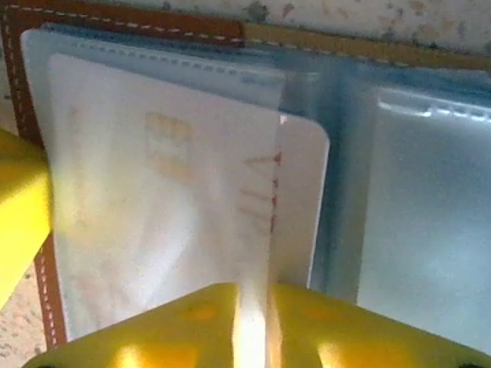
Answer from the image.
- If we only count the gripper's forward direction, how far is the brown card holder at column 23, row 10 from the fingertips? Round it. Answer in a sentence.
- Along the gripper's pointing direction, the brown card holder at column 23, row 10 lies ahead of the fingertips by 4 cm.
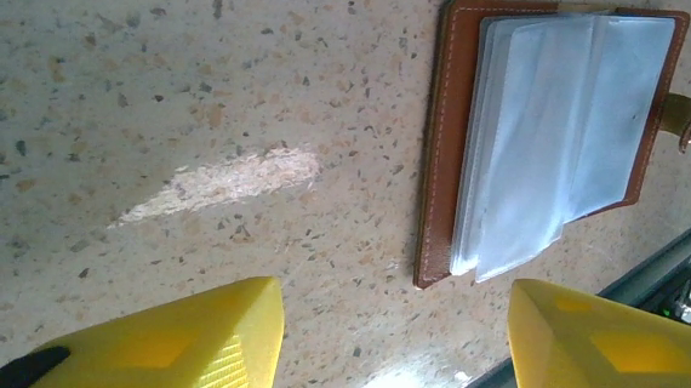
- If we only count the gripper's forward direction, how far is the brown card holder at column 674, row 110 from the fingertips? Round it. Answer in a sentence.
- Along the gripper's pointing direction, the brown card holder at column 674, row 110 lies ahead of the fingertips by 15 cm.
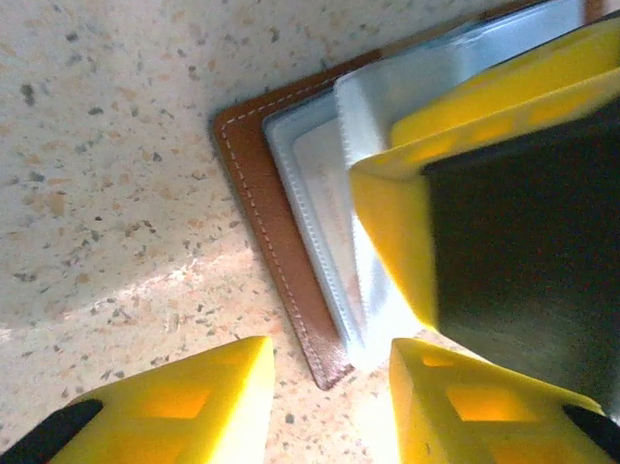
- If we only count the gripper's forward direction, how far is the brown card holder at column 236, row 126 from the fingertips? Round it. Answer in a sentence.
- Along the gripper's pointing direction, the brown card holder at column 236, row 126 lies ahead of the fingertips by 4 cm.
